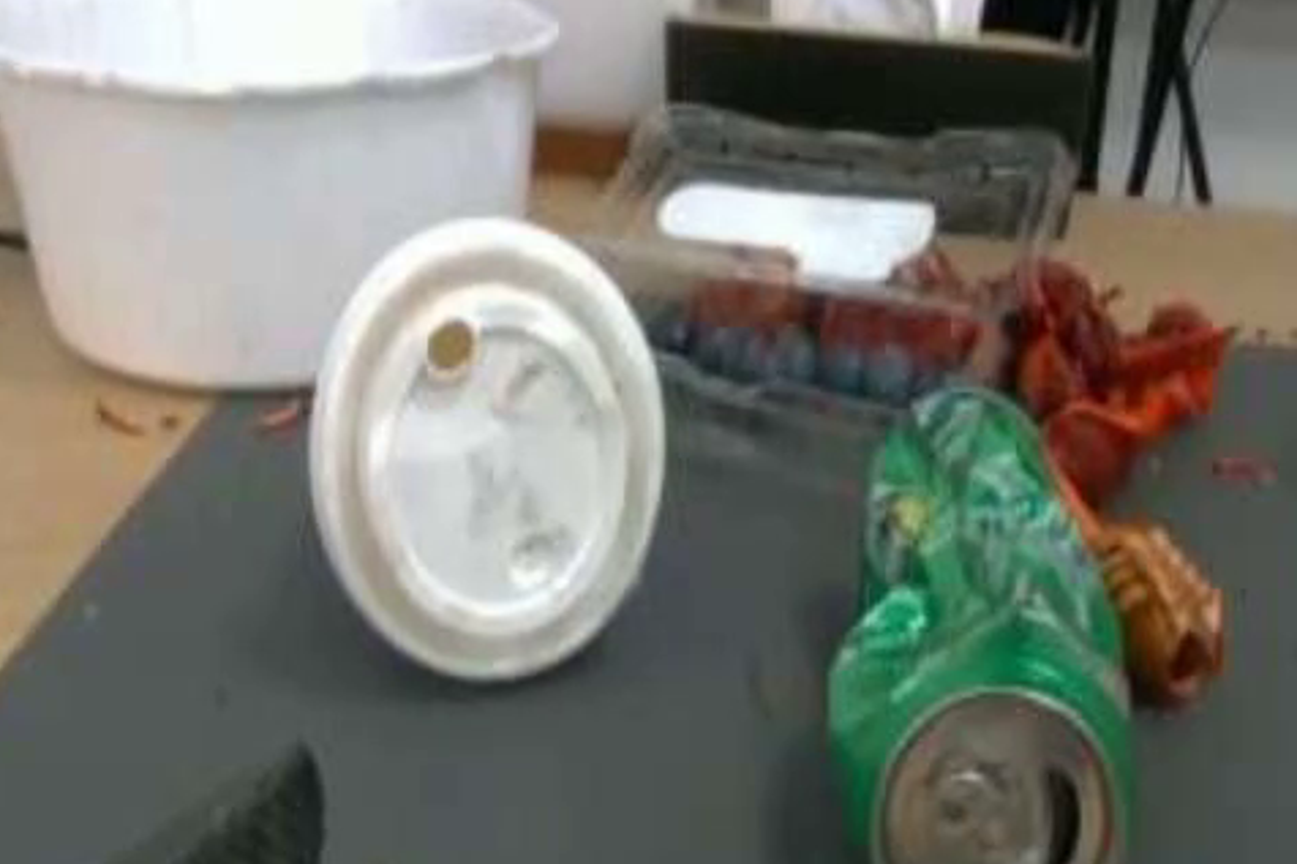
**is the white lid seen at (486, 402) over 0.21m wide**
no

